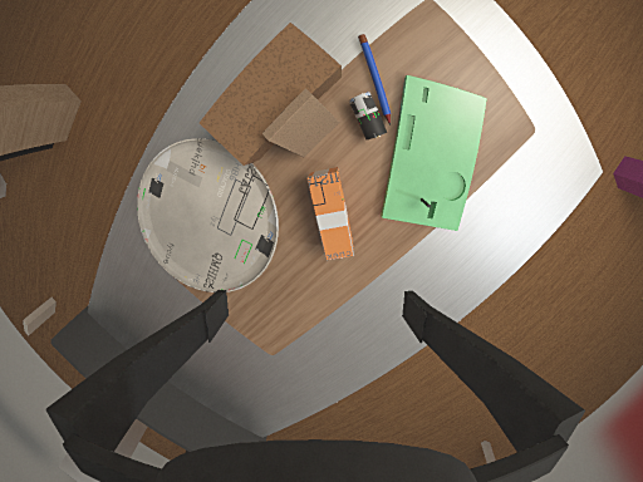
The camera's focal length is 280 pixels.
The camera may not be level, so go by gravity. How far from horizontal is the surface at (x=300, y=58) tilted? 0°
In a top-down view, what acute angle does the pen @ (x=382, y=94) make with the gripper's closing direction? 72°
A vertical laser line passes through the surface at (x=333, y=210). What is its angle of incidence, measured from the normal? 0°
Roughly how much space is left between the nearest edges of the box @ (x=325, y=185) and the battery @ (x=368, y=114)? 5 centimetres
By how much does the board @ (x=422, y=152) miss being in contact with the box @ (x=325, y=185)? 4 centimetres
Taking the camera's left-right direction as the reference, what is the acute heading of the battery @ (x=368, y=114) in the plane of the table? 66°
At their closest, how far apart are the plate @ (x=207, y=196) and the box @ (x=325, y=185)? 5 centimetres
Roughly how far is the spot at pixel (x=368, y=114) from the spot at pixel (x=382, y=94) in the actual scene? 3 centimetres
